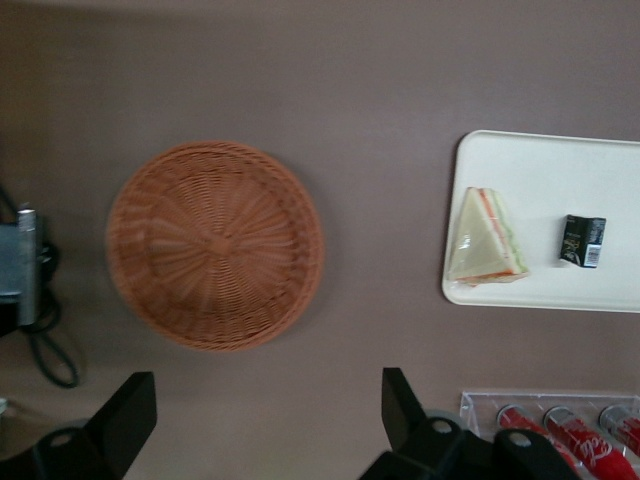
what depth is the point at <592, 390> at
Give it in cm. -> Somewhere near 65.3 cm.
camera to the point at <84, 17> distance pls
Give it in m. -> Looks like 0.530 m.
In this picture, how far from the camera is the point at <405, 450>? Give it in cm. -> 9.3 cm, roughly.
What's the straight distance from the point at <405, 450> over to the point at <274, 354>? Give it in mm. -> Straight line: 550 mm.
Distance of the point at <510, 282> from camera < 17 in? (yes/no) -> no
